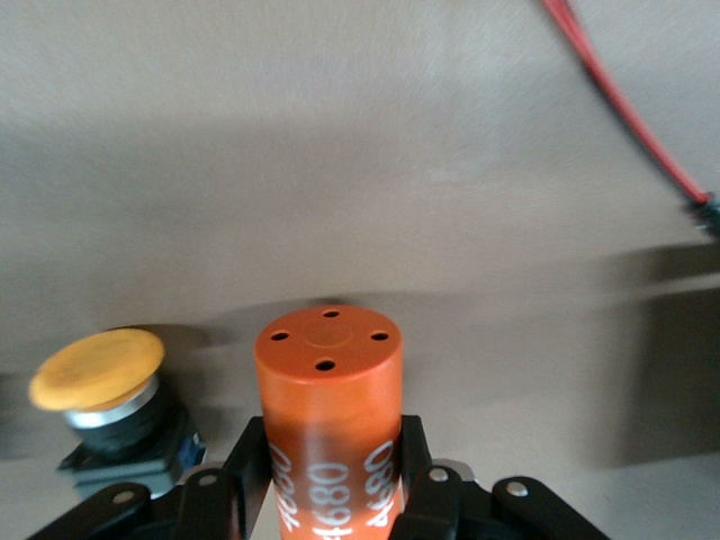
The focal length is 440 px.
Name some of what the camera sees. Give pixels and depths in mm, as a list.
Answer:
- yellow-orange button [99, 377]: 136 mm

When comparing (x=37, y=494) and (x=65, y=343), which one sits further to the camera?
(x=37, y=494)

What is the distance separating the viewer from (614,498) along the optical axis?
22.4cm

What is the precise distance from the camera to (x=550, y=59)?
5.52 inches

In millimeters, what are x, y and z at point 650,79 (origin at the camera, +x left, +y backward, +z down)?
(-97, -146, -66)

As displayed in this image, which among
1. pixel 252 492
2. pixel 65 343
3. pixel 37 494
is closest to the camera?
pixel 252 492

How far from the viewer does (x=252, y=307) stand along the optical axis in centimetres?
16.3

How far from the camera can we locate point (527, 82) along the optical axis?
142mm

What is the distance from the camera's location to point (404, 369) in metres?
0.181

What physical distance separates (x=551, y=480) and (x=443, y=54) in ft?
0.658

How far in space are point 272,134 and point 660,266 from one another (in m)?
0.159

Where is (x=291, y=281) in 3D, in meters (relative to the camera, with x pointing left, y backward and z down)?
(0.026, -0.161, 0.002)

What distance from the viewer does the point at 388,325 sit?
0.143 m

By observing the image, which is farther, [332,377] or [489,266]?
[489,266]

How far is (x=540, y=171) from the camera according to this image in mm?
154

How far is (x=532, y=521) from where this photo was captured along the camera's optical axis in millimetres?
95

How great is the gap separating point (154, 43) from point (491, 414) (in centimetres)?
18.9

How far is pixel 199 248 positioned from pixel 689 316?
20.2 centimetres
